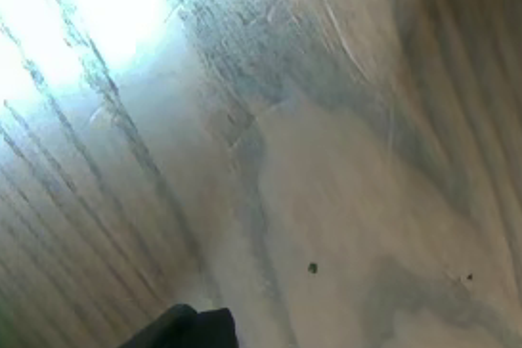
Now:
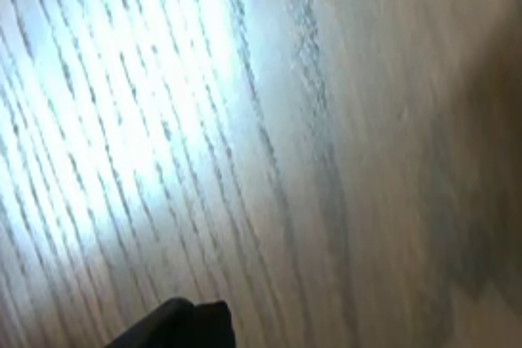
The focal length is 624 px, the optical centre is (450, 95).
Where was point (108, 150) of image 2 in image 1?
out of view
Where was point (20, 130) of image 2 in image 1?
out of view
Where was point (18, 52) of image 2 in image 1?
out of view
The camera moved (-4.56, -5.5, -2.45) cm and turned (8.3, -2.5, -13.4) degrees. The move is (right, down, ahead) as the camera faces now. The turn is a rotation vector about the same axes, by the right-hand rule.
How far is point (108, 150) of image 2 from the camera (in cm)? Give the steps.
Match in image 1: out of view, so can't triangulate
Depth by eye ≈ 17.9 cm
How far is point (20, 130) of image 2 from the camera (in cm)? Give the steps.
Match in image 1: out of view, so can't triangulate
Depth by eye ≈ 17.7 cm
